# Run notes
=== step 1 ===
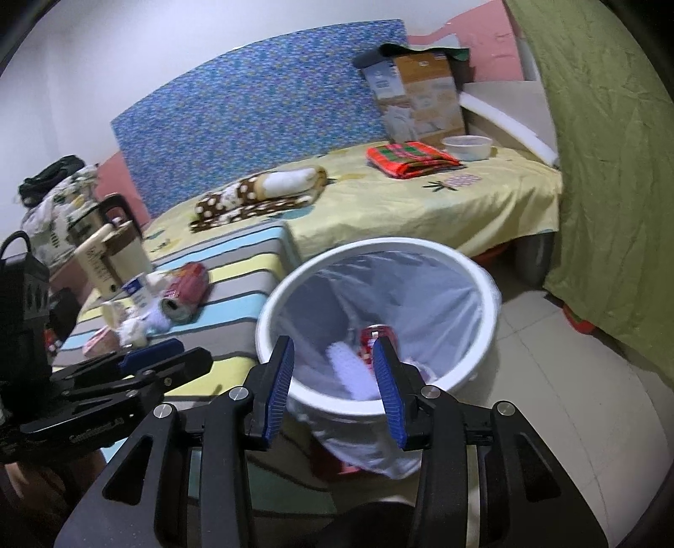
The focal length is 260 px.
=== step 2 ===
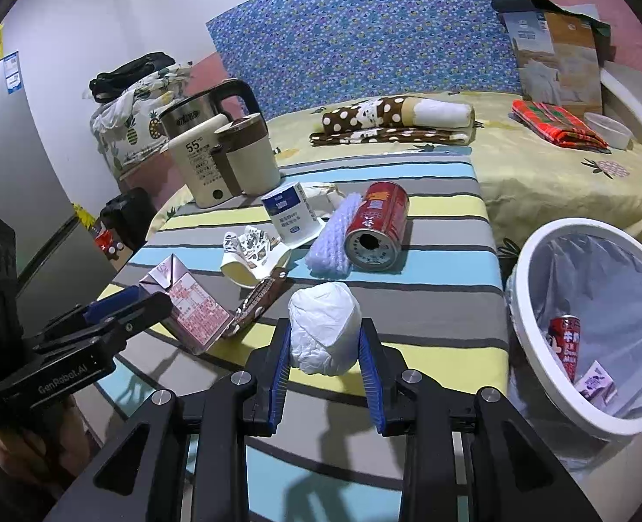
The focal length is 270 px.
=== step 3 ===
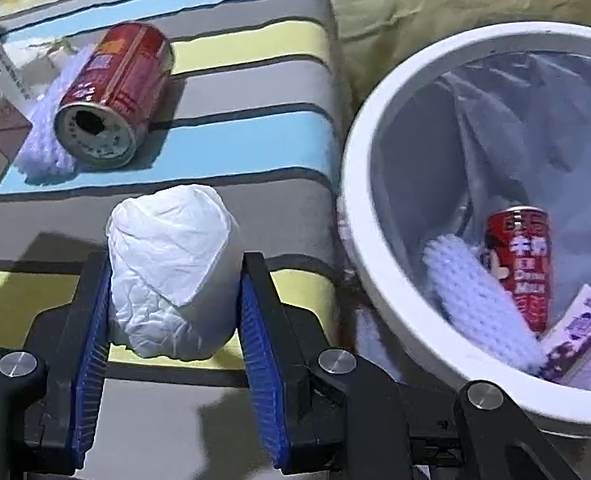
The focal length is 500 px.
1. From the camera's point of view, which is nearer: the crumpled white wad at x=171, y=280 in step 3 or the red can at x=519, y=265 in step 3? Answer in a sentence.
Of the crumpled white wad at x=171, y=280 in step 3 and the red can at x=519, y=265 in step 3, the one in front from the camera's view is the crumpled white wad.
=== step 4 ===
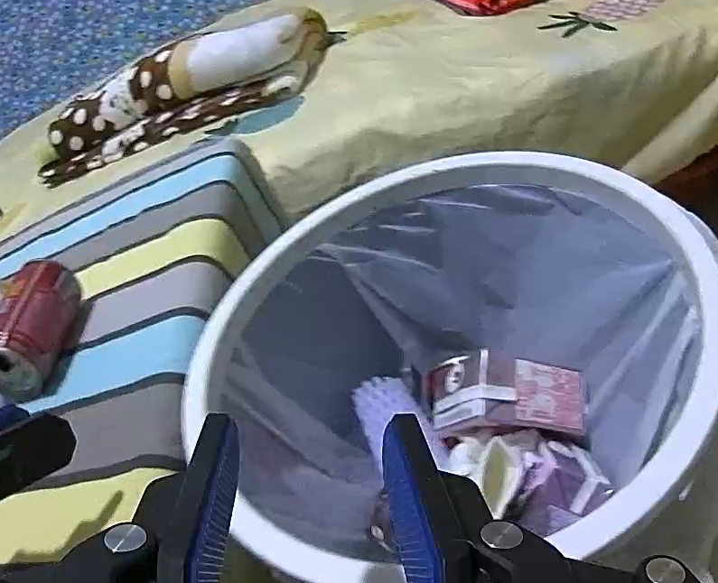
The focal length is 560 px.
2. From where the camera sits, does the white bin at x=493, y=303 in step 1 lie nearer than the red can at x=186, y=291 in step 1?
yes
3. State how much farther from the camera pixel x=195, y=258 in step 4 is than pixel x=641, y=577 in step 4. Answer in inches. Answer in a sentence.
Subtracting the depth of pixel x=641, y=577 in step 4 from that of pixel x=195, y=258 in step 4 gives 11.1 inches.
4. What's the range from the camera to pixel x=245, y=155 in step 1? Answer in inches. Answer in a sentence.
The distance from the camera to pixel x=245, y=155 in step 1 is 53.3 inches.
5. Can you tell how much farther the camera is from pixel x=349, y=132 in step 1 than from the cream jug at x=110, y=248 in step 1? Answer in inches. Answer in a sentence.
The additional distance from the camera to pixel x=349, y=132 in step 1, beyond the cream jug at x=110, y=248 in step 1, is 36.9 inches.
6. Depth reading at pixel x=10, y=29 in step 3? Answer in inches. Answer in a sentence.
Pixel x=10, y=29 in step 3 is at a depth of 17.3 inches.
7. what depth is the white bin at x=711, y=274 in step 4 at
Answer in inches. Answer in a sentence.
The distance from the camera to the white bin at x=711, y=274 in step 4 is 7.4 inches.
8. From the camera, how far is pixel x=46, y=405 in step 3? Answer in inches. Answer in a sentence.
Pixel x=46, y=405 in step 3 sits 2.8 inches from the camera.
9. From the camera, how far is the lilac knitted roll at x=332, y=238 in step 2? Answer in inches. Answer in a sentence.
The lilac knitted roll at x=332, y=238 in step 2 lies at roughly 10.1 inches from the camera.
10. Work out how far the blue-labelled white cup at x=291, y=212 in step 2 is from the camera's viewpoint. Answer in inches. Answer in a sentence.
By my estimate, the blue-labelled white cup at x=291, y=212 in step 2 is 10.8 inches from the camera.
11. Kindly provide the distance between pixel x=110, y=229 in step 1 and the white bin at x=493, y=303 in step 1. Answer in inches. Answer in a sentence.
From pixel x=110, y=229 in step 1 to the white bin at x=493, y=303 in step 1 it is 29.2 inches.
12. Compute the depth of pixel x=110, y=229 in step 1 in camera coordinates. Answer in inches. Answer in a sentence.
Measured from the camera, pixel x=110, y=229 in step 1 is 17.9 inches away.
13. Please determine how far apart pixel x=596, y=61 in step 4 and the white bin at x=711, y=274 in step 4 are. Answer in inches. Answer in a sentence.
As the crow flies, pixel x=596, y=61 in step 4 to the white bin at x=711, y=274 in step 4 is 17.6 inches.
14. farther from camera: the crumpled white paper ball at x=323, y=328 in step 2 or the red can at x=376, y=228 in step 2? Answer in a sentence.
As for the crumpled white paper ball at x=323, y=328 in step 2 and the red can at x=376, y=228 in step 2, the farther away is the red can.
